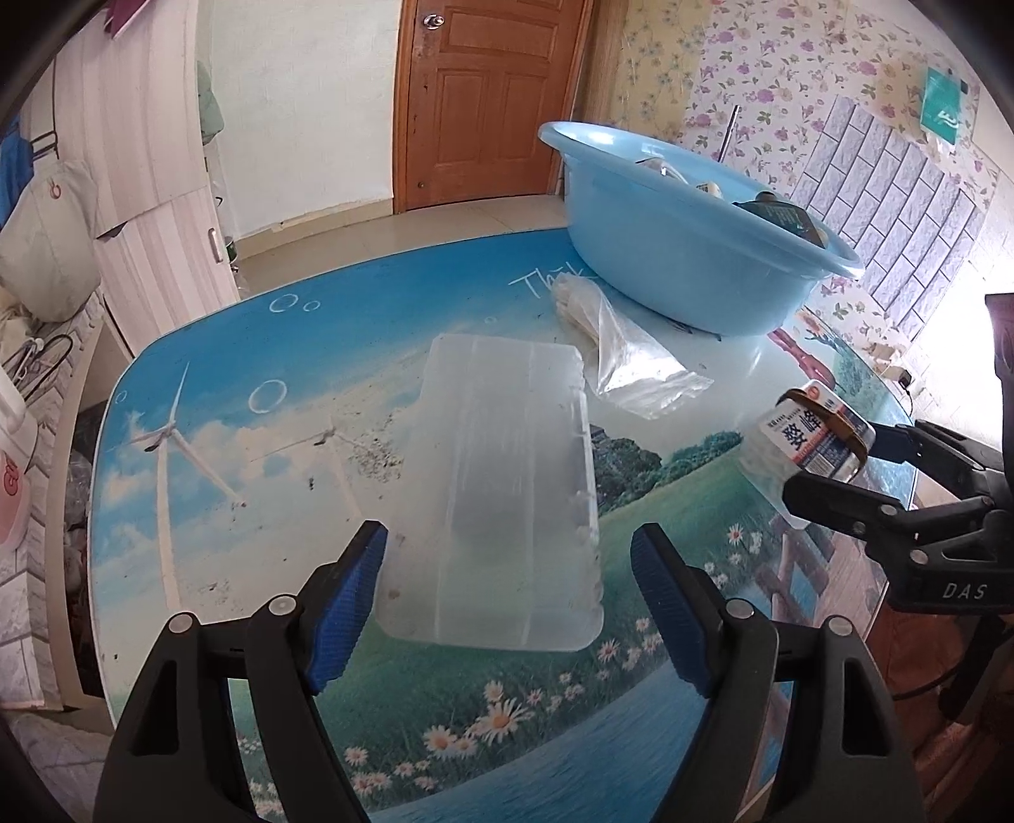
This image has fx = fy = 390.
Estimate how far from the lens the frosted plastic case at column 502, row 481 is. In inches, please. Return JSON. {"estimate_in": 5.7}
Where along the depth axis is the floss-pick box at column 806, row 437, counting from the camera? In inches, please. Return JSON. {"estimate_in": 5.2}
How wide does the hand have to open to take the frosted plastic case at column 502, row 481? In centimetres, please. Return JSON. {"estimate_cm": 7.5}
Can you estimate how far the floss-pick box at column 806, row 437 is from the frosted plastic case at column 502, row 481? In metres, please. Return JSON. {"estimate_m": 0.132}
